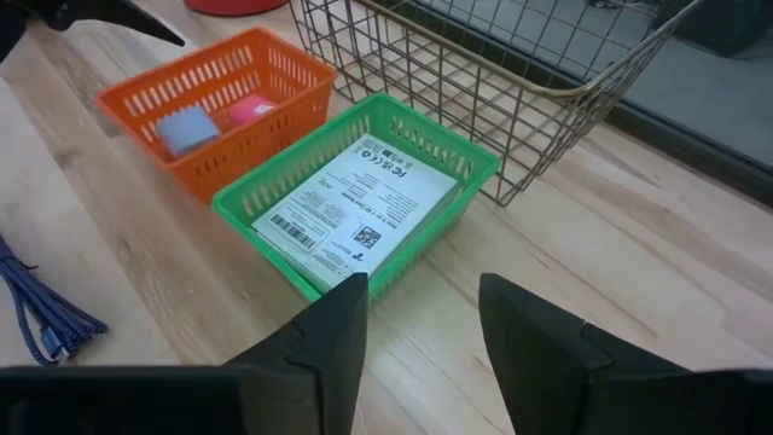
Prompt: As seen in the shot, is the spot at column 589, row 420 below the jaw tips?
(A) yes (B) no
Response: (A)

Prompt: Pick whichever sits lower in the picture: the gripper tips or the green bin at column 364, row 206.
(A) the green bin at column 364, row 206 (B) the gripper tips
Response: (B)

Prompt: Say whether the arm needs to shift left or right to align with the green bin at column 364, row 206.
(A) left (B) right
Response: (A)

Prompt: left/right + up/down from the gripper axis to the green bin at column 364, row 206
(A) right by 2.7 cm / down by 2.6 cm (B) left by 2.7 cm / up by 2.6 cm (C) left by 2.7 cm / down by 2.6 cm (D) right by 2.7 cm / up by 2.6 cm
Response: (C)

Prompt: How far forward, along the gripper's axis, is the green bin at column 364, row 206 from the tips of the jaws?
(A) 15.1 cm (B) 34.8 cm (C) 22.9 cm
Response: (A)

